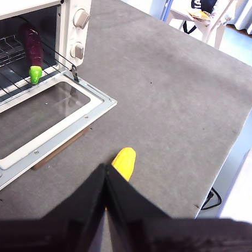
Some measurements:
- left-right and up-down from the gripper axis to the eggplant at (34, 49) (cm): left by 14 / up by 3
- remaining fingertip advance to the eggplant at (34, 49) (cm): 40
